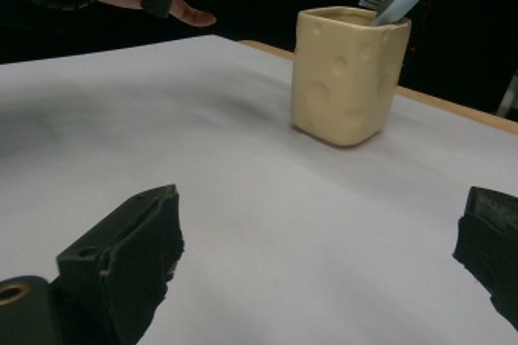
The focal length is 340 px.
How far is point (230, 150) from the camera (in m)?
0.31
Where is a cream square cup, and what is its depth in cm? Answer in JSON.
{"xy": [349, 53], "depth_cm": 27.0}
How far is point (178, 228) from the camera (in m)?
0.09
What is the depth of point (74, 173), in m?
0.27
